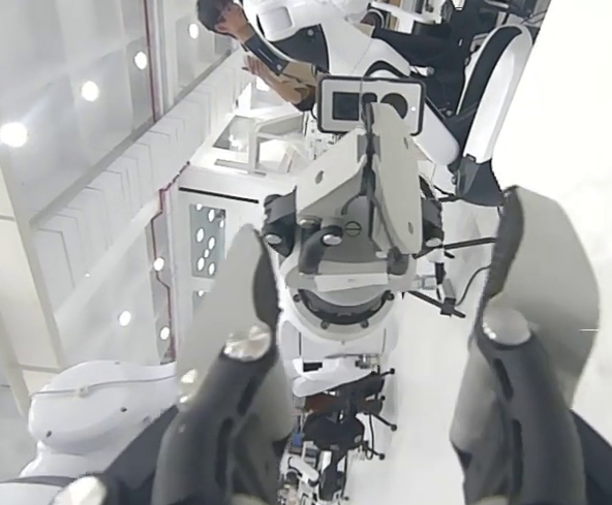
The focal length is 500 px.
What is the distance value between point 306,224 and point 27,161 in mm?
5507

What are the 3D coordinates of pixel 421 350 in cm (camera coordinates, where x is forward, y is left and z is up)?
(335.5, -89.3, -70.2)

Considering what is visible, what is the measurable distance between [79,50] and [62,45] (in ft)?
0.732

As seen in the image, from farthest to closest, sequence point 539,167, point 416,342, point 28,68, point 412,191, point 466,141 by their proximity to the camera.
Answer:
point 28,68
point 416,342
point 466,141
point 539,167
point 412,191

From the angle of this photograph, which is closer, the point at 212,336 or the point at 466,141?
the point at 212,336

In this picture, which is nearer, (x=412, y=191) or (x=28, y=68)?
(x=412, y=191)

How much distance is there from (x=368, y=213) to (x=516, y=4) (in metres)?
2.481

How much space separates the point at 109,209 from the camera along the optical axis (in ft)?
18.868

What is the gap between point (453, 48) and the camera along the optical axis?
2105mm

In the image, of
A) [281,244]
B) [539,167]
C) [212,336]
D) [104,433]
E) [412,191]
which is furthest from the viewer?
[104,433]

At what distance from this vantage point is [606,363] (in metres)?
0.285

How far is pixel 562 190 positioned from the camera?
1.235ft

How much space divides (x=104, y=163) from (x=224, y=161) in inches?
53.98

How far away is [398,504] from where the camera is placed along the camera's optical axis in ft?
10.778

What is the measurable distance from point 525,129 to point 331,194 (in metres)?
0.397

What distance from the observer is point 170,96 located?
20.419 ft

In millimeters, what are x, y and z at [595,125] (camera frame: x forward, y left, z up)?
(340, -238, 104)

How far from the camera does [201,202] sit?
20.745 ft

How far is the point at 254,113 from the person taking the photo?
20.021 ft

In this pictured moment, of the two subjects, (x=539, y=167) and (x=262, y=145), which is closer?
(x=539, y=167)

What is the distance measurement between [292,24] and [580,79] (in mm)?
1383

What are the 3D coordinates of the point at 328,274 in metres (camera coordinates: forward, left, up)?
(0.235, -0.015, -0.009)

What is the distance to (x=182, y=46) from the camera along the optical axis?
6.210m
